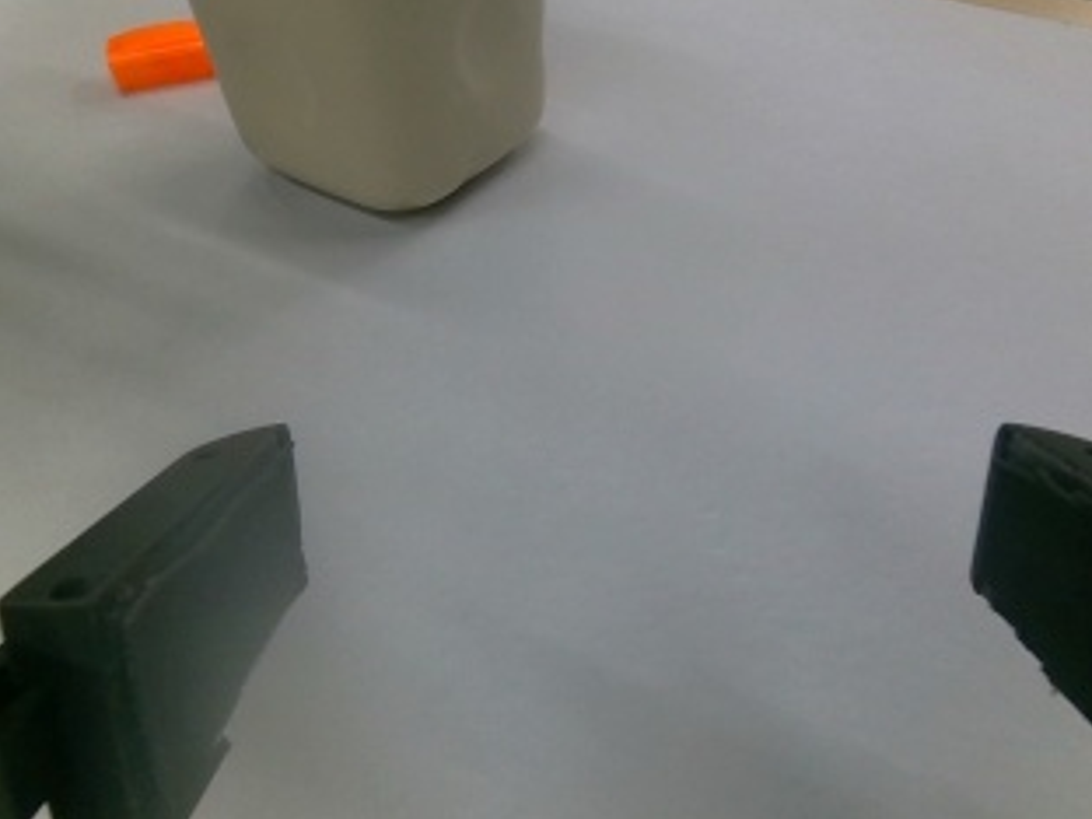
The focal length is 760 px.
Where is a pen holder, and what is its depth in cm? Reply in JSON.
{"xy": [383, 78], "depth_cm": 19.5}
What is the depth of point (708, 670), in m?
0.14
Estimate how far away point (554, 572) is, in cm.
15.1
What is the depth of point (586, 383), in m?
0.19
